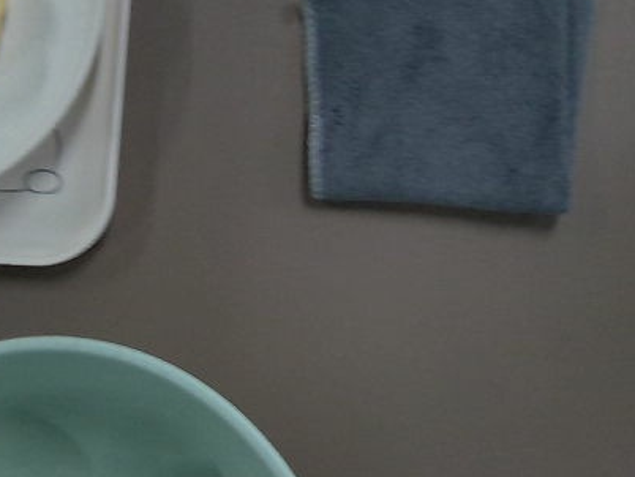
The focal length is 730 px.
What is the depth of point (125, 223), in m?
0.359
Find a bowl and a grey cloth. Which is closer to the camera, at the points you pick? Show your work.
Bowl: pixel (35, 422), depth ≈ 19.5 cm
Grey cloth: pixel (446, 54), depth ≈ 34.7 cm
Depths: 19.5 < 34.7
Closer to the camera: bowl
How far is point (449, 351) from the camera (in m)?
0.346
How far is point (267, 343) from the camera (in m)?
0.351
